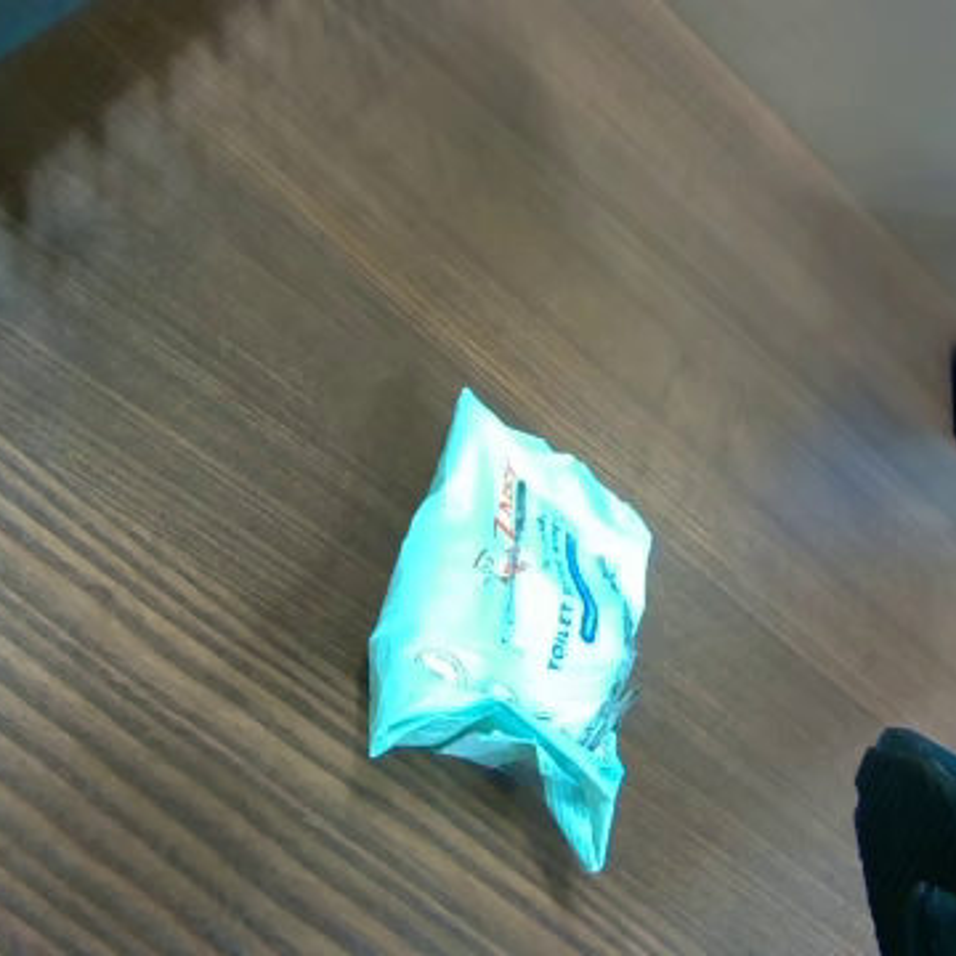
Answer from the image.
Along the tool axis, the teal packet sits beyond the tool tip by 10.1 cm.
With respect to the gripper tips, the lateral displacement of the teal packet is 2.2 cm right.
